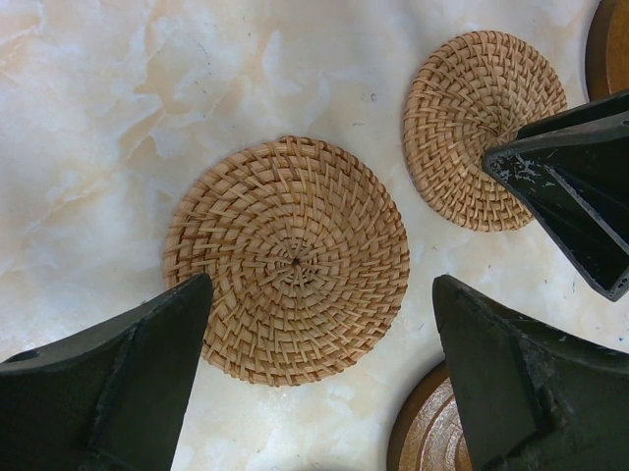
Question: What's the camera's distance to pixel [283, 376]?
Answer: 16.7 cm

Question: Which is nearer to the camera, would you say: pixel [536, 41] or pixel [462, 289]?
Answer: Pixel [462, 289]

Question: From the camera, how far is pixel [81, 185]?
Answer: 14.0 cm

Question: How far is pixel [231, 327] from me, looking through this camera?
Answer: 15.8 cm

